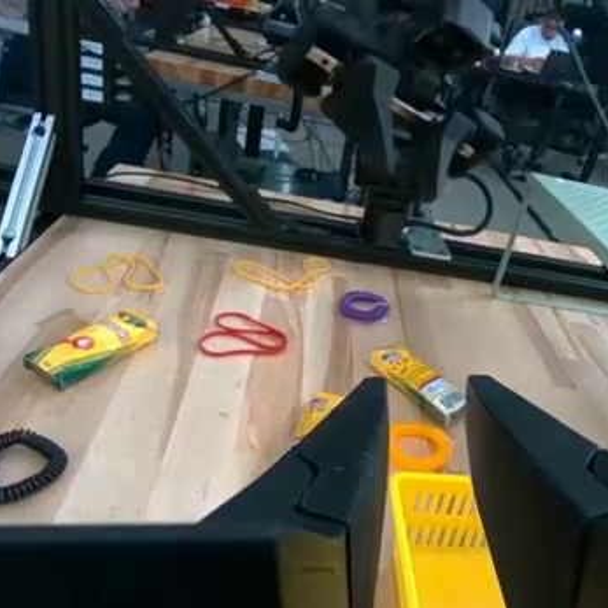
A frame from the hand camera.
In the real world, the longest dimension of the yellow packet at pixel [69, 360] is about 9.3 cm.
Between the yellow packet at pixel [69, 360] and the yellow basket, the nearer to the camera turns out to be the yellow basket.
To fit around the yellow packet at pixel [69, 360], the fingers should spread 3.4 cm.
